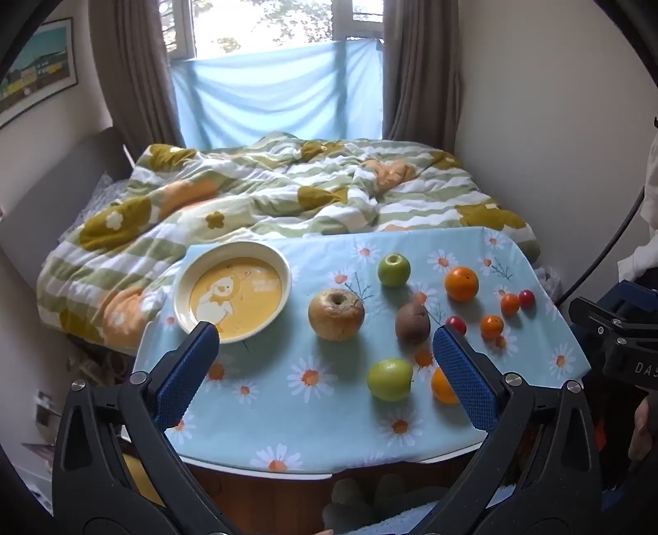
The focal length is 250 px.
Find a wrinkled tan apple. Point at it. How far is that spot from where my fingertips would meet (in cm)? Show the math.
Where the fingertips would meet: at (326, 317), depth: about 13.1 cm
Wrinkled tan apple: at (337, 315), depth: about 29.7 cm
Ahead = object depth - fingertip depth = 29.7 - 13.1 = 16.6 cm
Right of the fingertips: about 1.2 cm
Down from the fingertips: about 4.1 cm
Total distance = sqrt(ahead^2 + right^2 + down^2) = sqrt(16.6^2 + 1.2^2 + 4.1^2) = 17.1 cm
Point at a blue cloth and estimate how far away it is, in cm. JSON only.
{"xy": [279, 91], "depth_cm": 130.4}
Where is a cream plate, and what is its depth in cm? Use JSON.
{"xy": [283, 263], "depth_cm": 39.7}
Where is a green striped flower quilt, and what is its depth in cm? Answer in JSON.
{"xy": [267, 193], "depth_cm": 88.4}
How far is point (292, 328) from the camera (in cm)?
35.3
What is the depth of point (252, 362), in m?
0.314
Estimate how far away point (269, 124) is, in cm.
143.7
